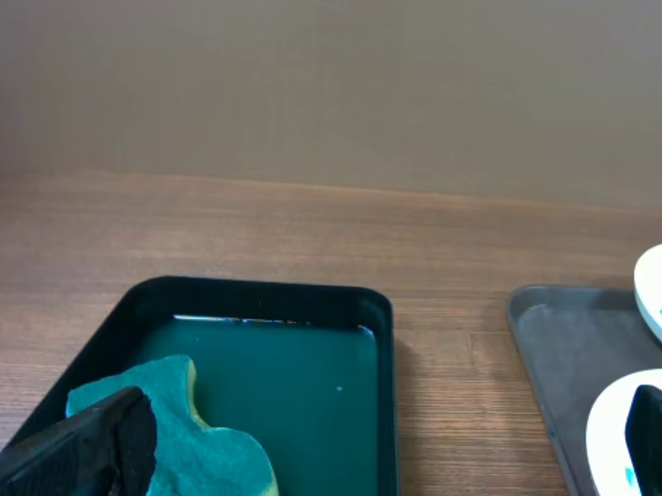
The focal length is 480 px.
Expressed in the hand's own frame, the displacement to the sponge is 8 centimeters to the left, 12 centimeters down and 8 centimeters forward.
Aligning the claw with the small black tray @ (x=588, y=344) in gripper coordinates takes 16 centimeters to the right and 17 centimeters down.
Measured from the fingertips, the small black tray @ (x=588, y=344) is 33 centimeters away.
